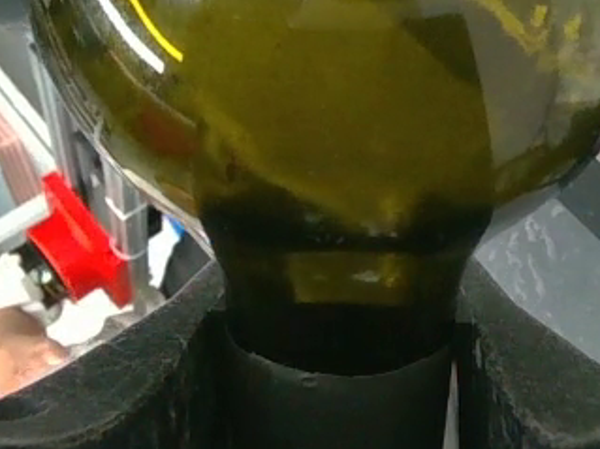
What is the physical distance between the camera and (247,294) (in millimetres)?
95

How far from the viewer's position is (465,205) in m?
0.079

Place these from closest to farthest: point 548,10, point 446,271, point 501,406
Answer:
point 501,406, point 548,10, point 446,271

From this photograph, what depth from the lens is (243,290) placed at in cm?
9.5

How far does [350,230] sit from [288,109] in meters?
0.015

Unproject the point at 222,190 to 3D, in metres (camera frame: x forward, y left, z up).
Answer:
(0.080, 0.007, 0.003)

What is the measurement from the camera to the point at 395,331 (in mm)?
94

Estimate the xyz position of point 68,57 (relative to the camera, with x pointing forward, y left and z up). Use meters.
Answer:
(0.082, 0.023, 0.017)

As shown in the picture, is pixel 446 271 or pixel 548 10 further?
pixel 446 271

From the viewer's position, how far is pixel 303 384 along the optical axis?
94 mm

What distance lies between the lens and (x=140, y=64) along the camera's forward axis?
75mm

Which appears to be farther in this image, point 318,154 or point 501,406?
point 318,154

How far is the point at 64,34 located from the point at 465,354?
5.2 cm

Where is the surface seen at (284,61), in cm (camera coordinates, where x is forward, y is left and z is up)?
(7.0, 0.1, 1.4)

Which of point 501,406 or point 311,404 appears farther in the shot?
point 311,404

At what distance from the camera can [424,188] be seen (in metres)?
0.076

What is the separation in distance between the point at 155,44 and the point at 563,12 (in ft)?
0.119

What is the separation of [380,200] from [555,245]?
0.304 m

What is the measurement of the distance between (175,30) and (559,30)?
0.034 m

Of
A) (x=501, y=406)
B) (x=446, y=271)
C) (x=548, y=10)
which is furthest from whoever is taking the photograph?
(x=446, y=271)

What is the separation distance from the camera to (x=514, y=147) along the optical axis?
7.4 cm

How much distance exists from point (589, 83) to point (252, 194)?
3.4 cm

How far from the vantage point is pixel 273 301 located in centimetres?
9.3
